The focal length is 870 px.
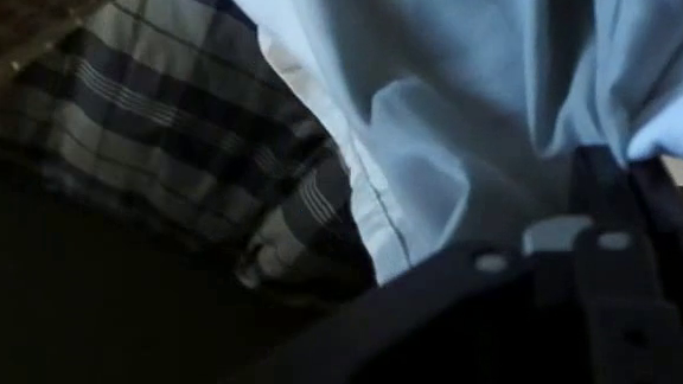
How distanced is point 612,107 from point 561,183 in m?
0.020

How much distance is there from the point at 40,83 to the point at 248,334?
1.846 feet

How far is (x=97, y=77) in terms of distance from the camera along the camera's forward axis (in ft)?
4.007

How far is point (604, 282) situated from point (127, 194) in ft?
4.629

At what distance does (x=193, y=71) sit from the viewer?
1152 mm

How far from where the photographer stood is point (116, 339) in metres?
1.524

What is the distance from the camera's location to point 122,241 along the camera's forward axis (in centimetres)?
159.5

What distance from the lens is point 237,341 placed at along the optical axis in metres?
1.563

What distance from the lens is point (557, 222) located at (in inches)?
5.57

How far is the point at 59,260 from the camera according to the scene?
1.558 metres

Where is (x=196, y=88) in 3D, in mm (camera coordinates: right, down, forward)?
(-190, -139, 1180)

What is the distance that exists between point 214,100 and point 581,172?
41.91 inches

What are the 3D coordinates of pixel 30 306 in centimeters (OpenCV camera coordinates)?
(-49.9, 18.2, 151.6)

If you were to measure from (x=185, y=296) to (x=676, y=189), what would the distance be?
1.483 meters

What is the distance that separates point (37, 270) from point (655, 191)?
1.512m

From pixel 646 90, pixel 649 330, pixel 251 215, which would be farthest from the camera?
pixel 251 215

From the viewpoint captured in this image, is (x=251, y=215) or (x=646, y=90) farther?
(x=251, y=215)

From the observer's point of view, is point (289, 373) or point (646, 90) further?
point (646, 90)

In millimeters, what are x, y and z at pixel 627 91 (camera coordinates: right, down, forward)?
(51, -18, 149)

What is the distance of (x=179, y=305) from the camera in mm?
1571

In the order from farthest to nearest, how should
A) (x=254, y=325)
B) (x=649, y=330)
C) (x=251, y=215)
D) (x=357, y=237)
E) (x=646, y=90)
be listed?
1. (x=254, y=325)
2. (x=251, y=215)
3. (x=357, y=237)
4. (x=646, y=90)
5. (x=649, y=330)

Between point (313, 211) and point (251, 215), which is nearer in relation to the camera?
point (313, 211)

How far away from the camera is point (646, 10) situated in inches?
5.67
